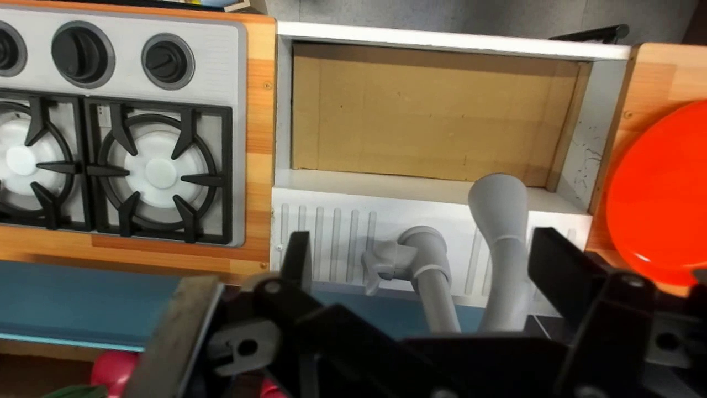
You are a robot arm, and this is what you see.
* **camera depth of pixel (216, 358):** 108 millimeters
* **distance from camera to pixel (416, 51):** 455 millimeters
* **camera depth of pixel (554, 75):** 447 millimeters
